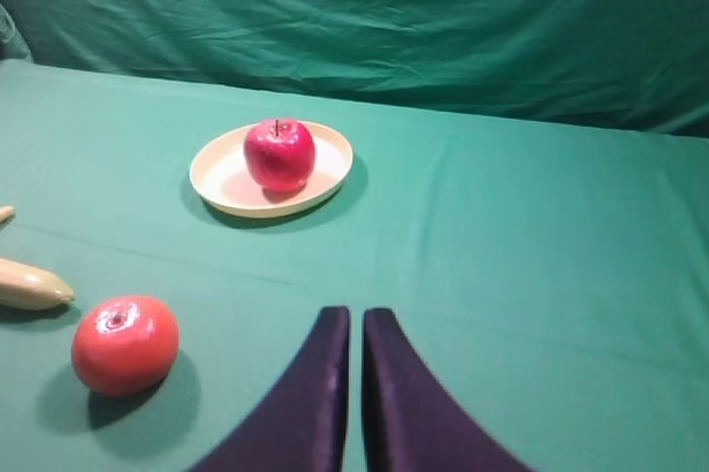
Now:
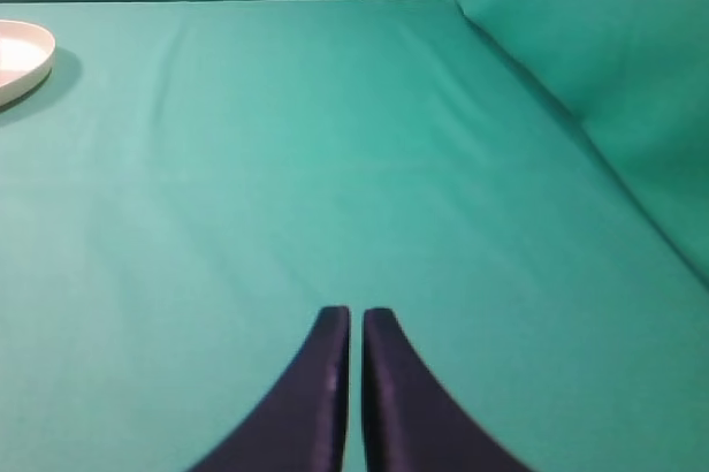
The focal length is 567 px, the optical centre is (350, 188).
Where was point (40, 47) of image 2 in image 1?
[342, 155]
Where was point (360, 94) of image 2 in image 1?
[608, 254]
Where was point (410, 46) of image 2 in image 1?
[667, 202]
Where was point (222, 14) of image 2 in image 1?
[485, 133]
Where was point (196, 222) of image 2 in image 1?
[450, 362]
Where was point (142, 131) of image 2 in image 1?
[412, 255]
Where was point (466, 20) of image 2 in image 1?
out of view
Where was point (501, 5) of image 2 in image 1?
out of view
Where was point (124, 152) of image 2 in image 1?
[398, 274]
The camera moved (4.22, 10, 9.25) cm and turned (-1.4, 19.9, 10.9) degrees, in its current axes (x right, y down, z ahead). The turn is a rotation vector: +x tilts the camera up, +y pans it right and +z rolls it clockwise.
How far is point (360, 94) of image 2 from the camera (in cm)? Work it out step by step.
In image 1: (608, 254)
Lens distortion: small
Without the rotation = (608, 254) rotated by (1.4, -19.9, -10.9) degrees = (402, 207)
Shift in y = 207 - 94 = 113 px
Pixels from centre = 207 - 188 = 19 px
Depth = (focal length · move down - pixels from centre · move ahead) / shift = (567 · 10 - 19 · 9.25) / 113 = (5670 - 175.75) / 113 = 5494.25 / 113 = 48.6 cm
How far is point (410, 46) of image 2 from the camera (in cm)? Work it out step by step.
In image 1: (667, 202)
Lens distortion: small
Without the rotation = (667, 202) rotated by (1.4, -19.9, -10.9) degrees = (440, 151)
Shift in y = 151 - 46 = 105 px
Pixels from centre = 151 - 188 = -37 px
Depth = (focal length · move down - pixels from centre · move ahead) / shift = (567 · 10 - (-37) · 9.25) / 105 = (5670 - (-342.25)) / 105 = 6012.25 / 105 = 57.3 cm
